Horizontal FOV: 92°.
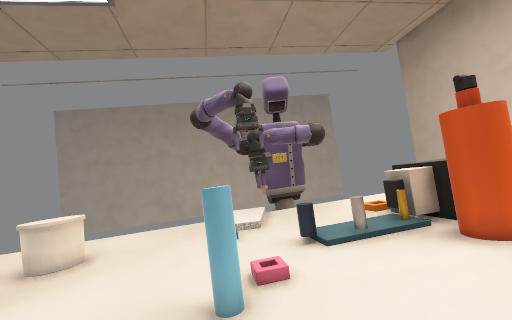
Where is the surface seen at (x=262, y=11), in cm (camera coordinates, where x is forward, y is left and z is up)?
(356.7, -9.4, 214.9)

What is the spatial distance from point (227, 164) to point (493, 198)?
22.554ft

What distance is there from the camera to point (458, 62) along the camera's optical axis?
3885mm

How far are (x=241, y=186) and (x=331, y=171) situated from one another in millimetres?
2884

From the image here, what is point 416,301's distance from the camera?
232mm

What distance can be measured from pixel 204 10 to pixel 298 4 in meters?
1.331

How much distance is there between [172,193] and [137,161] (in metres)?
1.270

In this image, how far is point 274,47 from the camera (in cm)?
461.3

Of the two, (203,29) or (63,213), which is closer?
(203,29)

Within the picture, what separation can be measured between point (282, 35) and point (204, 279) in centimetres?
457.2

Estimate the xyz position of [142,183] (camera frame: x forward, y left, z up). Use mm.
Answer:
(6638, 3056, -633)

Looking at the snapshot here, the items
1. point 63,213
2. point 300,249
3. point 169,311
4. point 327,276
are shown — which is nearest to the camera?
point 169,311

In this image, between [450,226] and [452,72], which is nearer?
[450,226]

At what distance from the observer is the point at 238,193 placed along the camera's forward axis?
7115 mm

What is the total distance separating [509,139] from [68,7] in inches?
165.60

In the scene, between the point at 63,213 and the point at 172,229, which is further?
the point at 63,213

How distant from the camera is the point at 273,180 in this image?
1.080 meters

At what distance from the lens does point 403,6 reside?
3.880 meters

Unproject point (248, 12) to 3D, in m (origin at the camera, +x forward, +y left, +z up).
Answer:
(3.550, 0.108, 2.124)

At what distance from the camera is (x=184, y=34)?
3.871m

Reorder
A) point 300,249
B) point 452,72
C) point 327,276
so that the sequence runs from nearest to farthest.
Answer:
point 327,276 < point 300,249 < point 452,72

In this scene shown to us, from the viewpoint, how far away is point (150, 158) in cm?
673.6

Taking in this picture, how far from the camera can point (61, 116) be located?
6406mm
